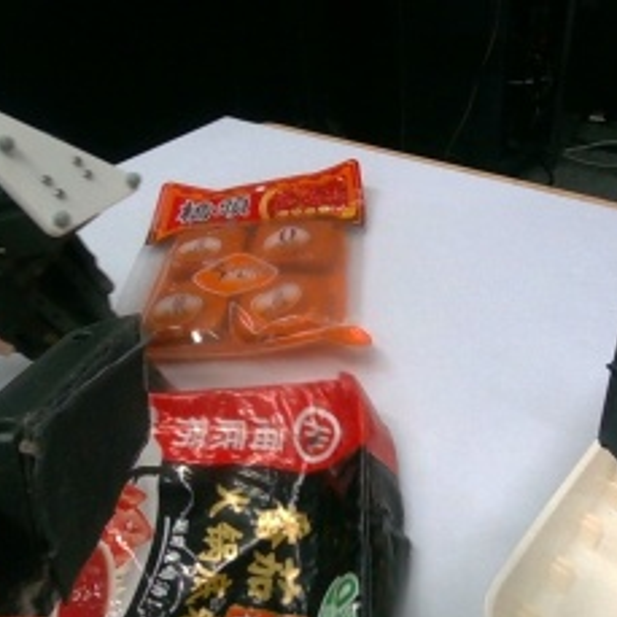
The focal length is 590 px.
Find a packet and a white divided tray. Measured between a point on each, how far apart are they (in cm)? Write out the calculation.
Packet: pixel (249, 297), depth ≈ 38.8 cm
White divided tray: pixel (596, 586), depth ≈ 23.3 cm
Gap in the image plane ≈ 19.8 cm
Depth gap = 38.8 - 23.3 = 15.5 cm
Distance = sqrt(gap in the image plane^2 + depth gap^2) = sqrt(19.8^2 + 15.5^2) = 25.1 cm
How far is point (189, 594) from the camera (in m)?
0.233
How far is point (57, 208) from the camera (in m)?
0.245
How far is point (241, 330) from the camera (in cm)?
36.5
